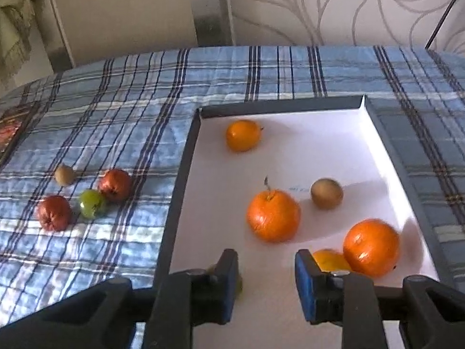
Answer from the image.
Let's figure out how wide the small brown fruit at column 326, row 193 is. A rough figure will do. 26 mm
Farther one, the green fruit at column 91, row 199 or the larger orange at column 371, row 243? The green fruit
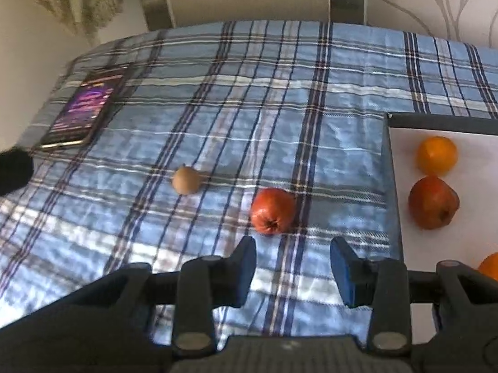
Let's figure out how wide the red fruit at column 273, row 205 is. A rough figure will do. 30 mm
Farther one, the small greenish-brown fruit at column 187, row 181 or the red fruit at column 273, row 205? The small greenish-brown fruit
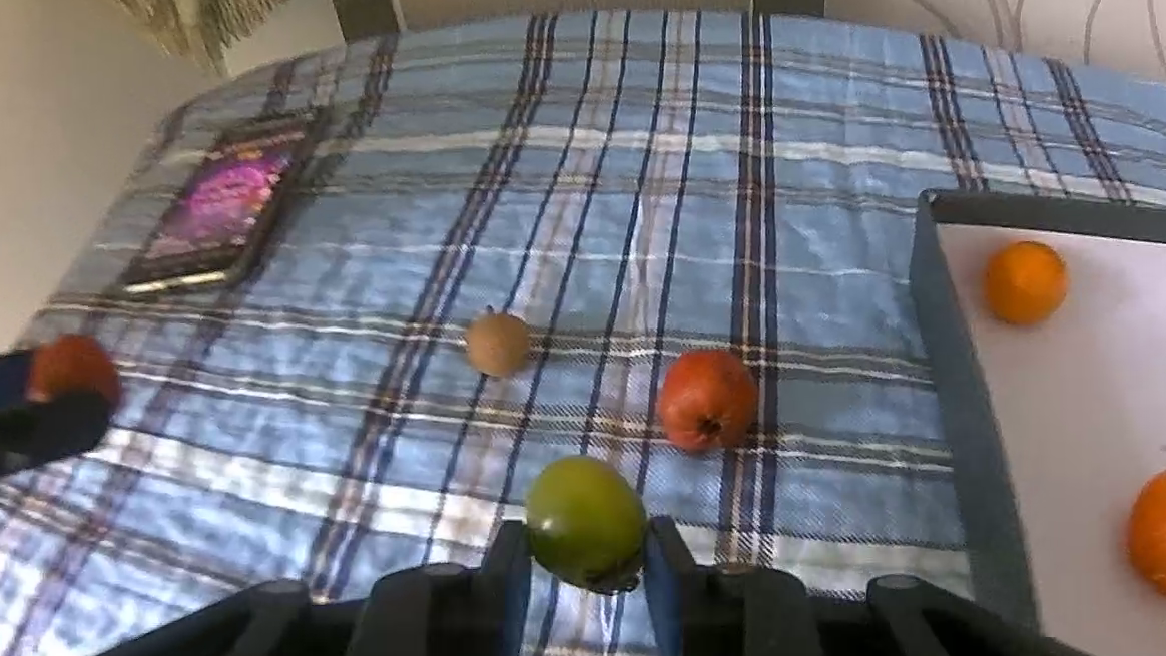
Let's figure out how wide the small red fruit at column 710, row 393 is. A rough figure will do. 31 mm
Farther one, the green fruit at column 582, row 510 or the black smartphone at column 209, row 238? The black smartphone
